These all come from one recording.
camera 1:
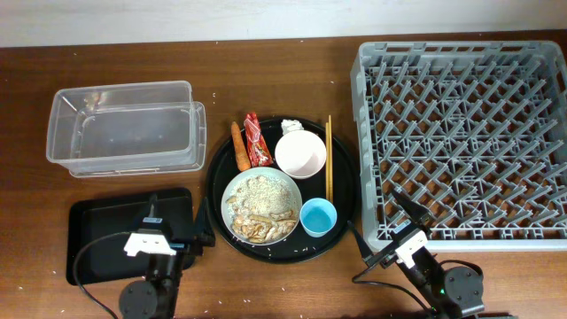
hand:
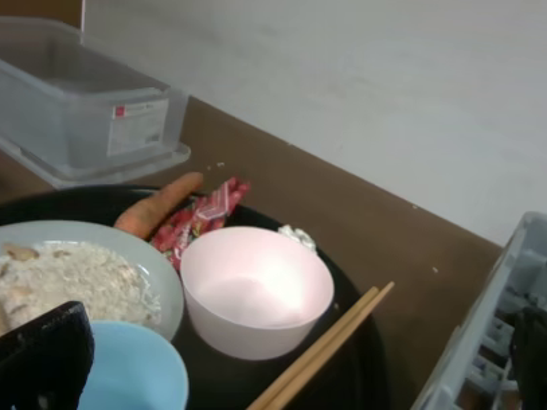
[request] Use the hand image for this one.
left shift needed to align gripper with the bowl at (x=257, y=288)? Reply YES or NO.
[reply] YES
